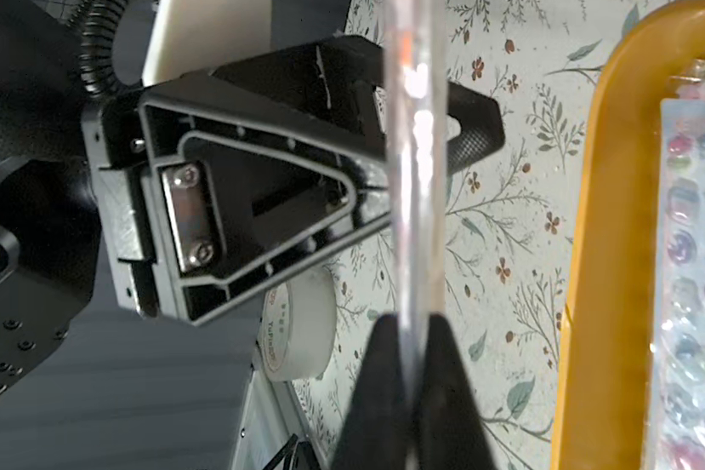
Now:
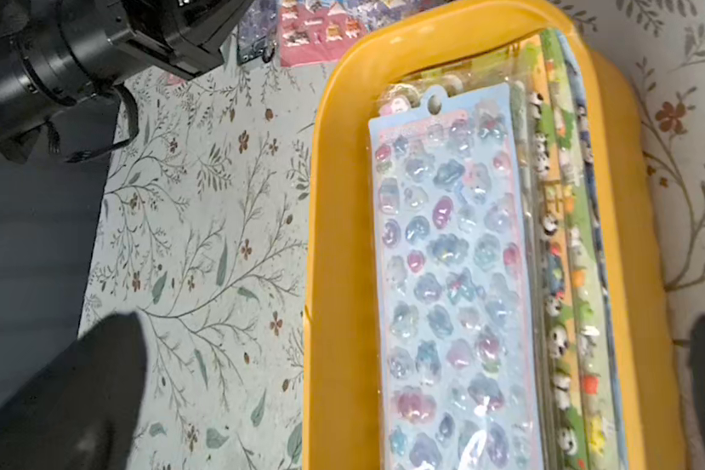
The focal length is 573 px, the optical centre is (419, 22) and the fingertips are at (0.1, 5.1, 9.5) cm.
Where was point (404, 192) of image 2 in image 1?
out of view
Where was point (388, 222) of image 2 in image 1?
[679, 233]
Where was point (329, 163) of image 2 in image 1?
[607, 150]
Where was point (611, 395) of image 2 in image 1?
out of view
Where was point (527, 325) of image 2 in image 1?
out of view
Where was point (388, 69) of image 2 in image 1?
[694, 41]
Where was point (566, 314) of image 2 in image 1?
out of view
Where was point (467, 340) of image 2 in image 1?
out of view
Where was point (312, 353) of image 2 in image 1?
[568, 357]
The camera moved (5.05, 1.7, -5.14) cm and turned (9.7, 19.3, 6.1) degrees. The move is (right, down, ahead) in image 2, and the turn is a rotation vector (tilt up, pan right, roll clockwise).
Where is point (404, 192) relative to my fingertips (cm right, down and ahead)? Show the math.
Match in image 1: out of view, so can't triangulate
Depth ≈ 28.2 cm
Right of the camera ≈ -0.7 cm
Down from the camera ≈ 7.8 cm
Offset = (right, down, depth) − fingertips = (-0.7, 7.8, 28.2) − (0.1, 5.1, 9.5) = (-0.8, 2.7, 18.7) cm
Between the fingers? no
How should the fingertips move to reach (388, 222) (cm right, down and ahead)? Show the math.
Match in image 1: (679, 233)
Lens distortion: small
With the camera's turn undone = (679, 233) rotated by (-9.7, -19.3, -6.1) degrees = (505, 306)
Disparity in x = 505 − 388 = 117 px
Pixels from centre = 505 − 419 = 86 px
Depth = (focal length × move right − pixels from centre × move ahead) ÷ disparity = (573 × 5.05 − 86 × (-5.14)) ÷ 117 = (2893.65 − (-442.04)) ÷ 117 = 3335.69 ÷ 117 = 28.5 cm
Right of the camera ≈ -1.5 cm
Down from the camera ≈ 9.3 cm
Offset = (right, down, depth) − fingertips = (-1.5, 9.3, 28.5) − (0.1, 5.1, 9.5) = (-1.6, 4.2, 19.0) cm
Between the fingers? no
